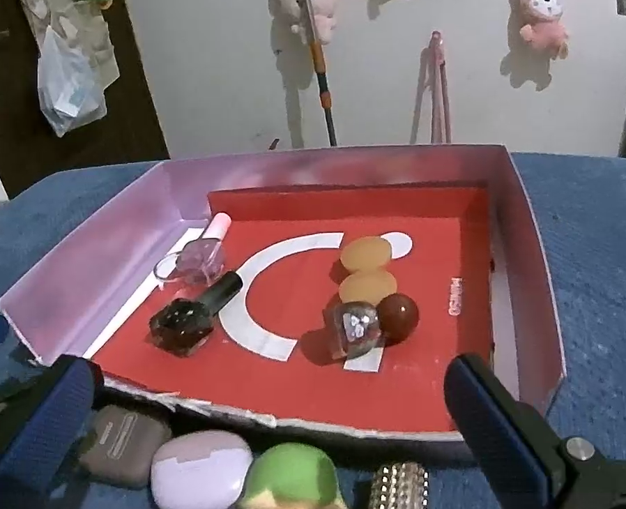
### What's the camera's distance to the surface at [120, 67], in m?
1.291

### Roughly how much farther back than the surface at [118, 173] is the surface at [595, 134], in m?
0.687

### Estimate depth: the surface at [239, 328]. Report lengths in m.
0.285

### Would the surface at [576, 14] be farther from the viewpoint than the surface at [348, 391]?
Yes

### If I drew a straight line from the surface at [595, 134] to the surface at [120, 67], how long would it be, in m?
1.742

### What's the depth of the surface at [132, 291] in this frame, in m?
0.337

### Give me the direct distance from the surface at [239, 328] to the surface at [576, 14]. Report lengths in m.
1.481

